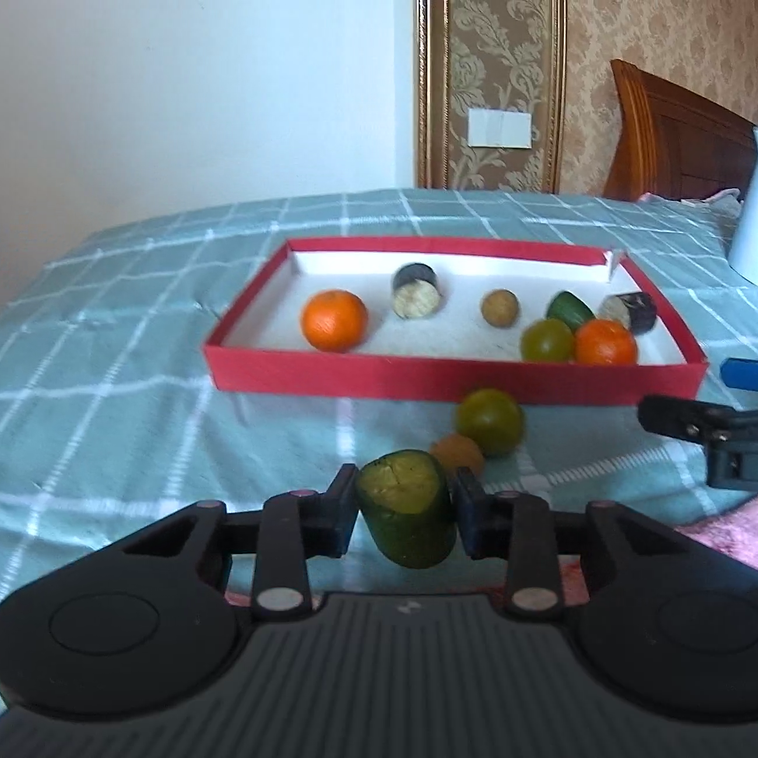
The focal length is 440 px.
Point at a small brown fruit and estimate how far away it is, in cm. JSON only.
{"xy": [458, 453], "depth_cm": 19.2}
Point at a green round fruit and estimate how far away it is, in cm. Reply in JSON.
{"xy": [488, 421], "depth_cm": 20.4}
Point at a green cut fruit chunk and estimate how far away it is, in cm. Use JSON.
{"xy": [409, 513], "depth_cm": 12.7}
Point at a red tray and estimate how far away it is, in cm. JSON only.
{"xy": [455, 382], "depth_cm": 23.9}
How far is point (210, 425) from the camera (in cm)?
23.2
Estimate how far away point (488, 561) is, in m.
0.17
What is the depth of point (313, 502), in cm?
10.1
